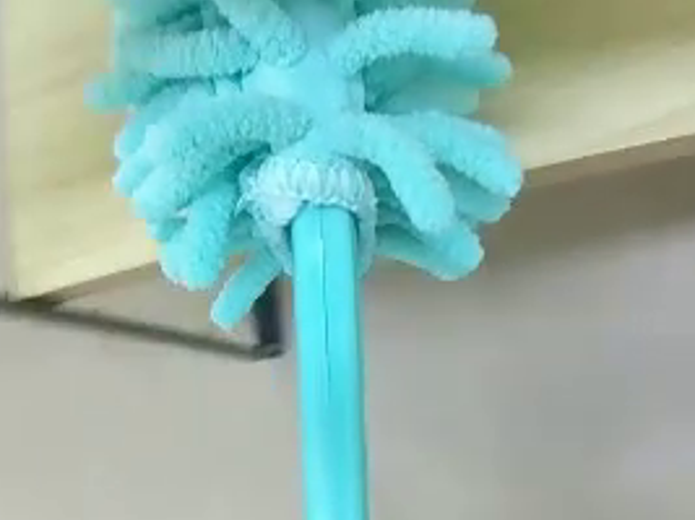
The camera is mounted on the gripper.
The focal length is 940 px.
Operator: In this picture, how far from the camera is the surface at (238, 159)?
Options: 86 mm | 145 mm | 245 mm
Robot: 145 mm
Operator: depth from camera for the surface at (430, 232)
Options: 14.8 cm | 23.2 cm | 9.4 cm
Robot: 14.8 cm
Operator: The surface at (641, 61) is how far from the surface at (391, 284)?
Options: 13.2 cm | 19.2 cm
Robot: 19.2 cm
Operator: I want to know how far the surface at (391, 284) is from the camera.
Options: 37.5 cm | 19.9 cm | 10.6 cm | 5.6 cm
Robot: 37.5 cm
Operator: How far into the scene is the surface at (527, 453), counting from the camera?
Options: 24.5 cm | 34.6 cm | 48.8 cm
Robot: 34.6 cm
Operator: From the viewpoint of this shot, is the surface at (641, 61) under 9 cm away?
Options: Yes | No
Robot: No
